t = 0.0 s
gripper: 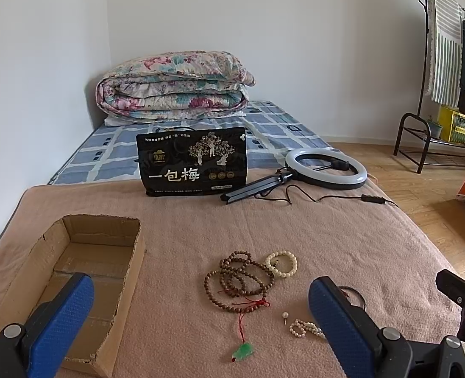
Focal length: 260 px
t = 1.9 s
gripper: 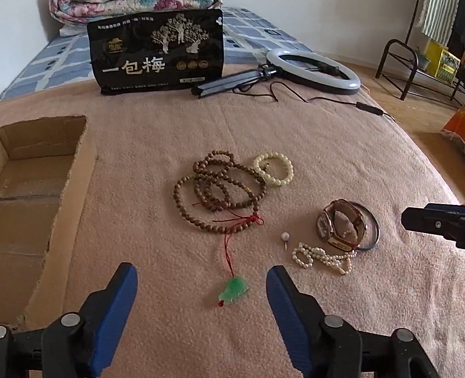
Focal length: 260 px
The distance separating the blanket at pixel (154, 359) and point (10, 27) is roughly 0.949 metres.
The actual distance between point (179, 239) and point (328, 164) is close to 0.239 metres.
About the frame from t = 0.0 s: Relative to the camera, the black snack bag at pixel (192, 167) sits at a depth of 0.567 metres.
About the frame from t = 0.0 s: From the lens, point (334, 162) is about 0.769 metres away.
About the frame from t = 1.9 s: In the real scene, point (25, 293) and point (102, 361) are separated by 0.202 metres, point to point.
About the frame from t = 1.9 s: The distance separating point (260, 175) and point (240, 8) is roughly 1.430 metres.
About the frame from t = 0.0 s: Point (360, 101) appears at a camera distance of 1.838 metres.
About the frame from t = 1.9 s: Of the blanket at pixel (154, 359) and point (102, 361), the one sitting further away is the blanket at pixel (154, 359).
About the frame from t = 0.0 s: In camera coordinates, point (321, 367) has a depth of 0.259 metres.
